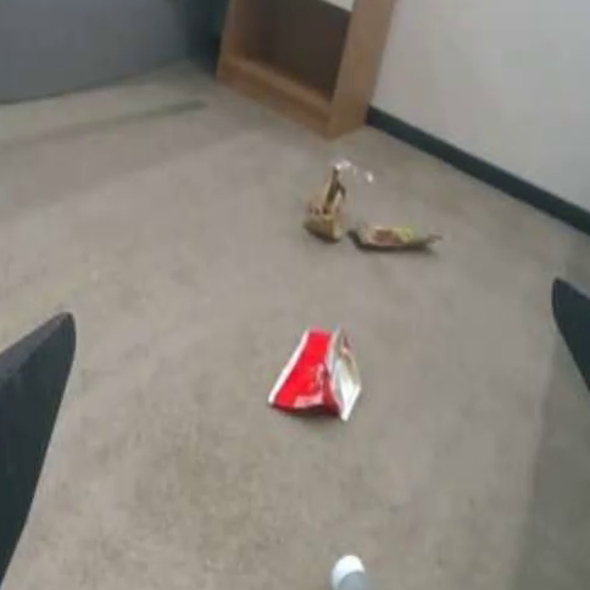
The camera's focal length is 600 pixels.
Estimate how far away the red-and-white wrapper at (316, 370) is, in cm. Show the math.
Real size ≈ 10.6 cm
Edges: (285, 366), (360, 377)
Size in the image = √((360 − 285)² + (377 − 366)²) = 76 px
Distance from the camera = focal length × real size ÷ size in the image = 600 × 10.6 ÷ 76 = 83.7 cm
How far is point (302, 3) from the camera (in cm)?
199.7
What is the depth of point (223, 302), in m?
0.907
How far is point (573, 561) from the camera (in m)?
0.692
